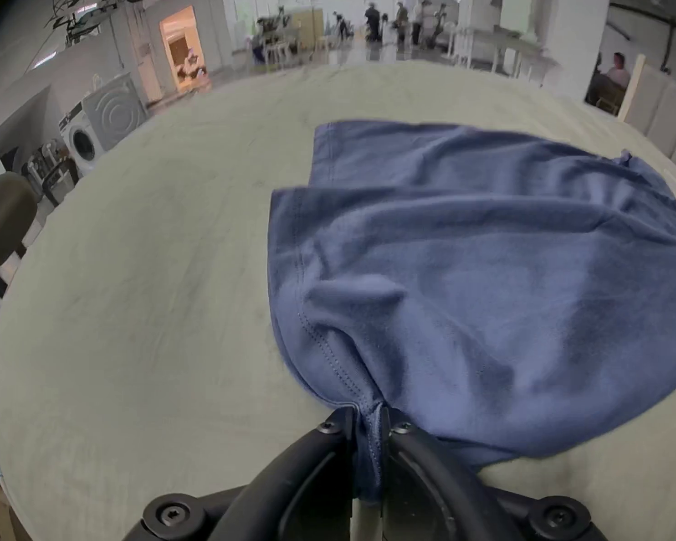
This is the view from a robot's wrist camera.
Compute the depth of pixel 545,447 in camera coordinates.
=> 7.8 cm
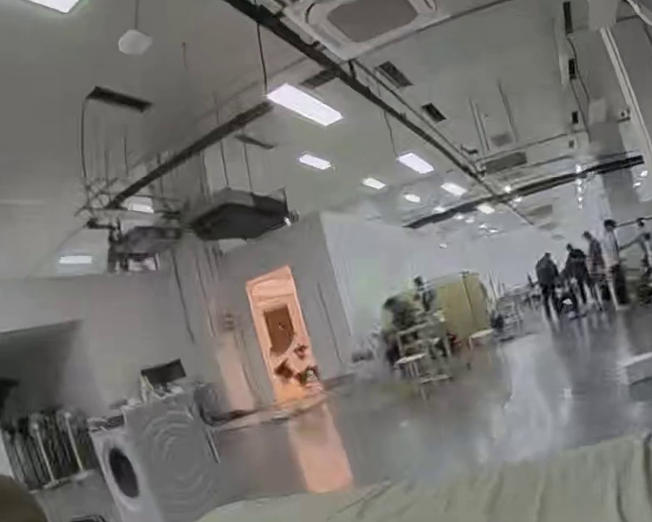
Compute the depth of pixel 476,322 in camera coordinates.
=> 713.4 cm
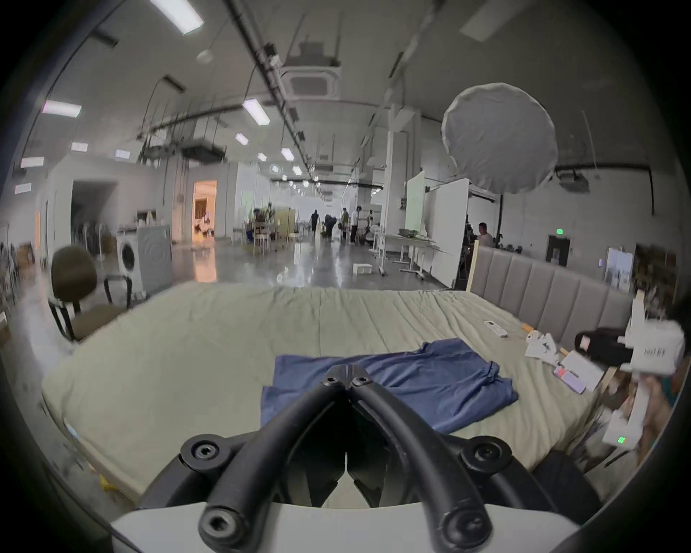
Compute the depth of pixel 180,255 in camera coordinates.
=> 410.3 cm
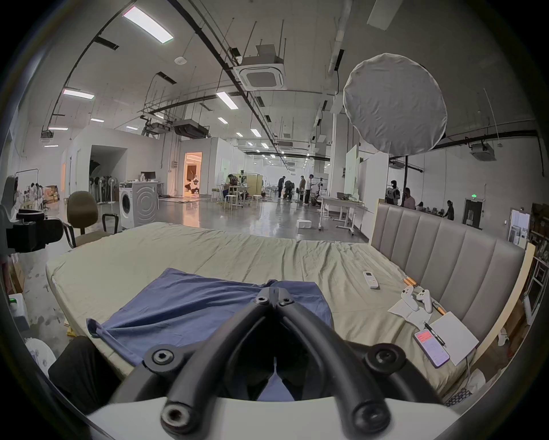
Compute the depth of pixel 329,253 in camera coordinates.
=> 97.7 cm
